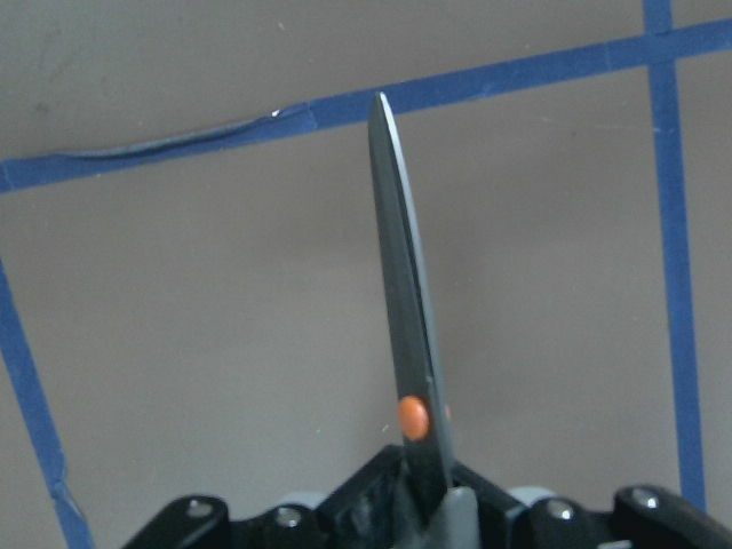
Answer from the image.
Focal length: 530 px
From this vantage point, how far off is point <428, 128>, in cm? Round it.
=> The camera is 18 centimetres from point <428, 128>.
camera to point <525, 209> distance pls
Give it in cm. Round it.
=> It's roughly 19 centimetres from the lens.
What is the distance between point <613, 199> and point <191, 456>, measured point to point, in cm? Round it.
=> Estimated: 18 centimetres.
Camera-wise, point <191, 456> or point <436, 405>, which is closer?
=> It's point <436, 405>.
